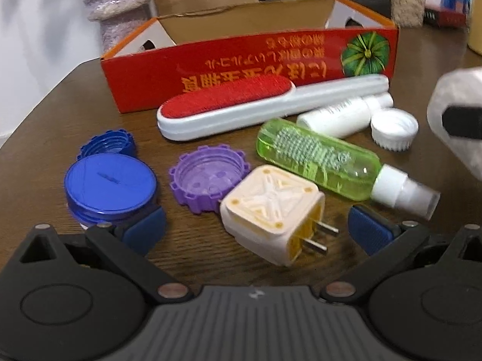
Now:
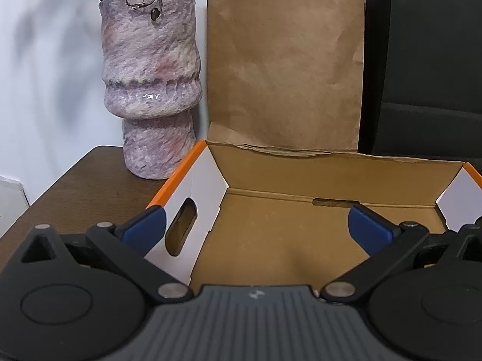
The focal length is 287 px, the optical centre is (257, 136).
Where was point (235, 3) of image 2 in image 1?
out of view
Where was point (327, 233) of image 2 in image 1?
hidden
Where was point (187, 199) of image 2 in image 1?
[147, 41]
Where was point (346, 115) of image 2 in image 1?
out of view
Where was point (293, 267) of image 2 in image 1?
hidden
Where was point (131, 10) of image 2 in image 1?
out of view
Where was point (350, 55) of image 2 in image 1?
out of view
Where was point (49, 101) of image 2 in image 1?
[37, 45]
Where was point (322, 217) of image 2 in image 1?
hidden
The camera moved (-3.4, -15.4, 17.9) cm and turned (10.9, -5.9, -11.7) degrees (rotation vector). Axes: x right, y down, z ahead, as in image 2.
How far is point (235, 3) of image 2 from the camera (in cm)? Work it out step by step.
Same point in image 1: out of view, so can't triangulate
Depth: about 34.1 cm
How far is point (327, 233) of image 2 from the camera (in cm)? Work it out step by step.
Same point in image 1: hidden, so can't triangulate
Depth: about 29.0 cm
